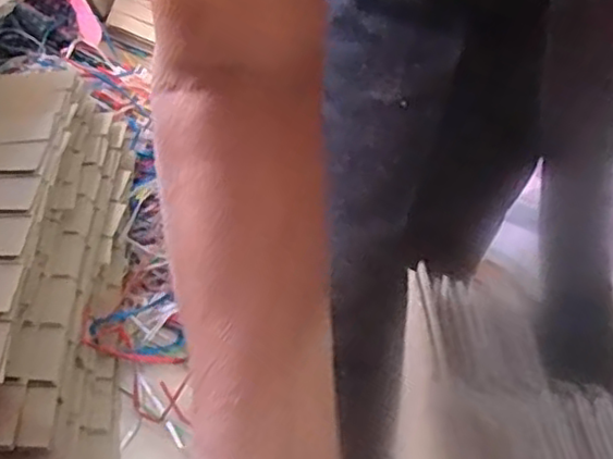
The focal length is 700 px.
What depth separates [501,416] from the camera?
1.122 ft

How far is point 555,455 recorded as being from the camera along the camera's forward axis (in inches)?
13.11

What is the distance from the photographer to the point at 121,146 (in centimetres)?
125.5

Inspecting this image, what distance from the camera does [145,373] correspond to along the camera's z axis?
99.4cm

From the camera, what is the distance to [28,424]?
780 millimetres

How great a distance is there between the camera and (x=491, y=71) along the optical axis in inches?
17.68

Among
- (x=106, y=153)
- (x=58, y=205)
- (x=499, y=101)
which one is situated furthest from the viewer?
(x=106, y=153)

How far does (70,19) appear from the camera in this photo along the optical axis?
1.677 m

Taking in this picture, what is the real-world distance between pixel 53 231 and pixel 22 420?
289 millimetres

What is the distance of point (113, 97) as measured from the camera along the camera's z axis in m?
1.446

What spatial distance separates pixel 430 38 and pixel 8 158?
735 mm

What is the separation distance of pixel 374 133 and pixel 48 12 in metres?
1.462

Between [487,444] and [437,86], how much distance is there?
222 millimetres

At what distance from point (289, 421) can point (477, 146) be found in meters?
0.245

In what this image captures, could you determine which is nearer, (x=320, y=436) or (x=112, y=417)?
(x=320, y=436)

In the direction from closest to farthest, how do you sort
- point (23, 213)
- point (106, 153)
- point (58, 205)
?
point (23, 213) < point (58, 205) < point (106, 153)

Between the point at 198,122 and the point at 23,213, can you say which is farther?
the point at 23,213

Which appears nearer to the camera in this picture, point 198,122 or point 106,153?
point 198,122

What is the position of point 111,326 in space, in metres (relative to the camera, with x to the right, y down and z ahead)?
(-0.295, 0.148, 1.036)

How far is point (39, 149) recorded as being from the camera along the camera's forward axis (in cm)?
98.0

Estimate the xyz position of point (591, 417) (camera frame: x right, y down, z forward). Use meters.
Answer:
(0.127, 0.084, 0.354)

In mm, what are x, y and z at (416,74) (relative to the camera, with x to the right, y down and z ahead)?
(68, -99, 451)

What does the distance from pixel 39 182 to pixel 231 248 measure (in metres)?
0.741
